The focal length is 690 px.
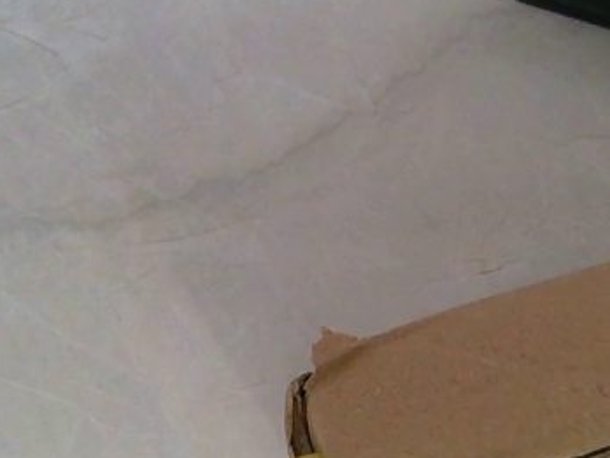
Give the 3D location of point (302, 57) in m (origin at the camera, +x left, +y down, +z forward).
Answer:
(0.001, -0.064, 0.261)

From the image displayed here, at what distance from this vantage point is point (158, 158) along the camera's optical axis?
250 mm

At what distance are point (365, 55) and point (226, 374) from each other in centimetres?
12.8

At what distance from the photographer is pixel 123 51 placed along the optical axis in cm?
26.1

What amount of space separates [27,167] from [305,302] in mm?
109

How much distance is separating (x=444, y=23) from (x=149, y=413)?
178 mm

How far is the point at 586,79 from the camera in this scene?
259mm

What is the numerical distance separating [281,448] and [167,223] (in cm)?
8.6

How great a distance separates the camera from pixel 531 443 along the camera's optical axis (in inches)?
3.05

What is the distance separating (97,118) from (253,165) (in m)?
0.059

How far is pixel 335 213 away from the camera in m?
0.245

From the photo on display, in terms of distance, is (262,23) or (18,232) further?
(262,23)

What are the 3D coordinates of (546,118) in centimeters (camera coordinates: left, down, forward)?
(-9.1, -4.2, 25.5)

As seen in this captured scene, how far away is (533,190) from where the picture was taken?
0.812 feet

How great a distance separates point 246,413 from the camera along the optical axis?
0.746ft

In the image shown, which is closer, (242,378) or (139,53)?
(242,378)

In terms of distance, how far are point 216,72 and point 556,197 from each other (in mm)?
133

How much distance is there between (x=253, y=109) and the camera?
255 millimetres

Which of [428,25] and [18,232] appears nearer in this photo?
[18,232]

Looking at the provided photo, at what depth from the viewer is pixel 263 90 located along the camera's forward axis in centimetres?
25.7

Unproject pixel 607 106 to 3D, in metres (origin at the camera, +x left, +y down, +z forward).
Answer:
(-0.116, -0.047, 0.256)
